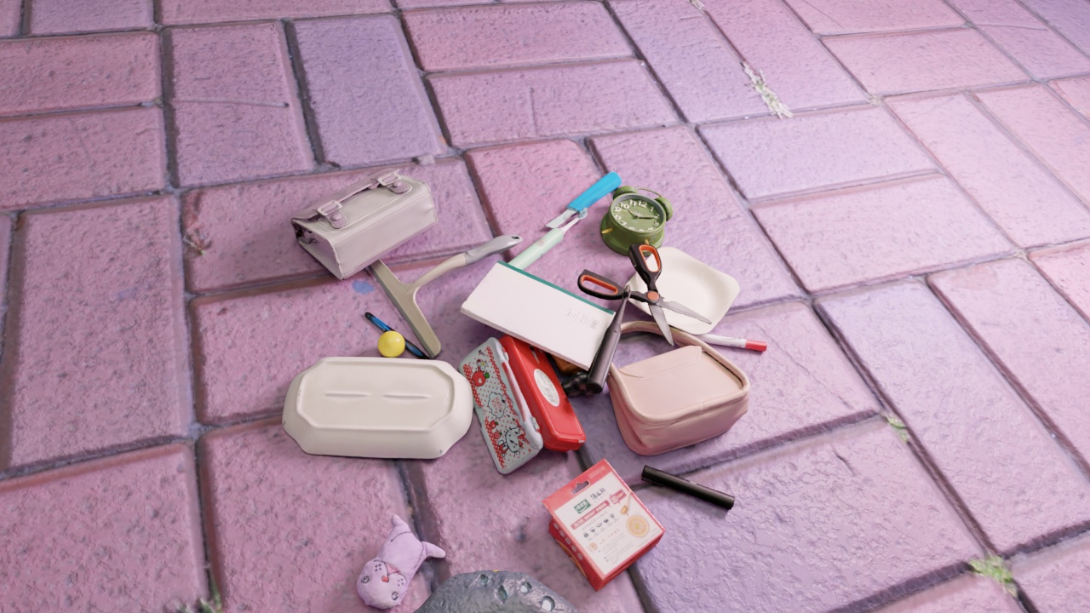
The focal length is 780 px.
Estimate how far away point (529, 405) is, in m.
1.084
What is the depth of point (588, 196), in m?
1.430
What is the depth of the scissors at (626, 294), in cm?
126.3
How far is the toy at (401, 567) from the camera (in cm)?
95.9
